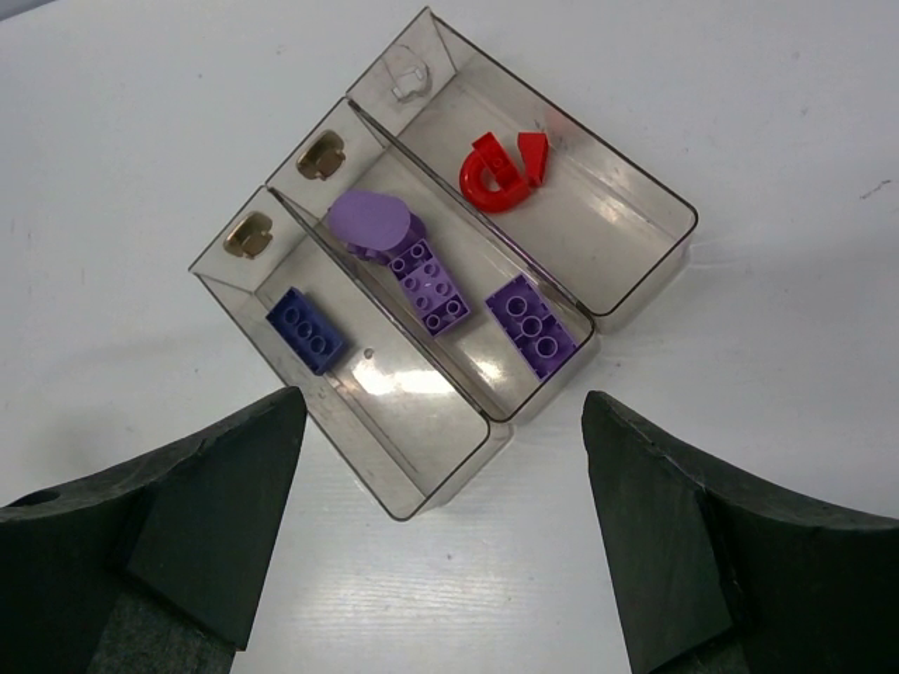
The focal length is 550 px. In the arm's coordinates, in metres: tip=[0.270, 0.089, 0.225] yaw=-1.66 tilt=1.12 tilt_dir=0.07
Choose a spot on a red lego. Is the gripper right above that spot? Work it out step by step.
Red lego: pixel (499, 172)
Where the gripper would land: (563, 434)
Gap right in the picture ≈ -0.031 m
Gap up in the picture ≈ 0.171 m
Picture right, in the arm's axes = (cos(yaw), sin(yaw)) = (cos(-1.66), sin(-1.66)) = (-0.089, -0.996)
Picture up, in the arm's axes = (-sin(yaw), cos(yaw)) = (0.996, -0.089)
Move = gap right * picture right + gap up * picture up = -0.031 * (-0.089, -0.996) + 0.171 * (0.996, -0.089) = (0.173, 0.016) m
New position = tip + move = (0.270, 0.089) + (0.173, 0.016) = (0.443, 0.105) m
Distance to move = sqrt(0.173^2 + 0.016^2) = 0.174 m
Lined up (within 0.02 m)? 0.174 >= 0.02, so no
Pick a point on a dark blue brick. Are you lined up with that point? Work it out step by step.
Dark blue brick: pixel (305, 329)
Where the gripper would land: (563, 434)
Gap right in the picture ≈ -0.179 m
Gap up in the picture ≈ 0.075 m
Picture right, in the arm's axes = (cos(yaw), sin(yaw)) = (cos(-1.66), sin(-1.66)) = (-0.089, -0.996)
Picture up, in the arm's axes = (-sin(yaw), cos(yaw)) = (0.996, -0.089)
Move = gap right * picture right + gap up * picture up = -0.179 * (-0.089, -0.996) + 0.075 * (0.996, -0.089) = (0.091, 0.172) m
New position = tip + move = (0.270, 0.089) + (0.091, 0.172) = (0.361, 0.261) m
Distance to move = sqrt(0.091^2 + 0.172^2) = 0.195 m
Lined up (within 0.02 m)? 0.195 >= 0.02, so no
